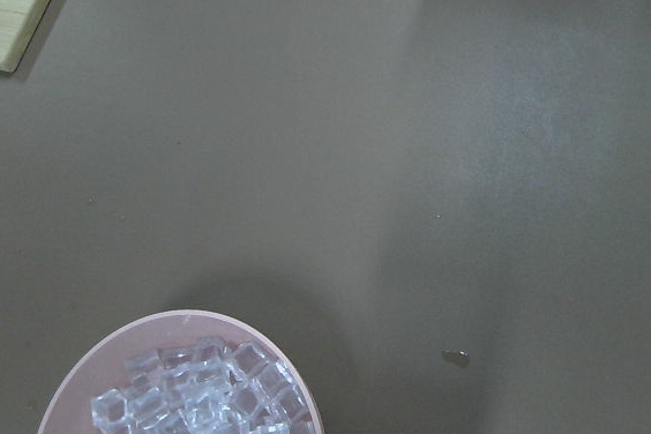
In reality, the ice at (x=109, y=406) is 2.4 centimeters wide.
